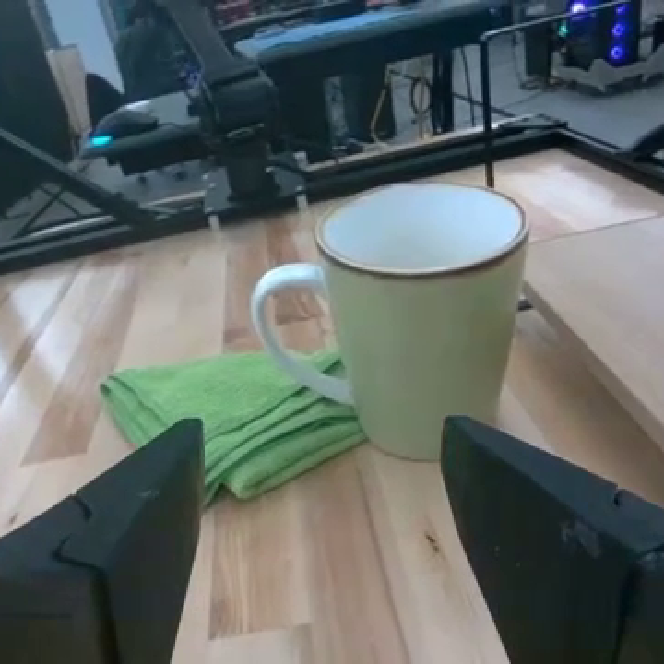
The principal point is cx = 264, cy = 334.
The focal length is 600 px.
**Question:** Can you work out the 3D position of the light green mug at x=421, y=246 relative to the camera? Please use x right, y down, z forward and give the numbers in inches.
**Answer:** (3.1, -1.8, 11.9)

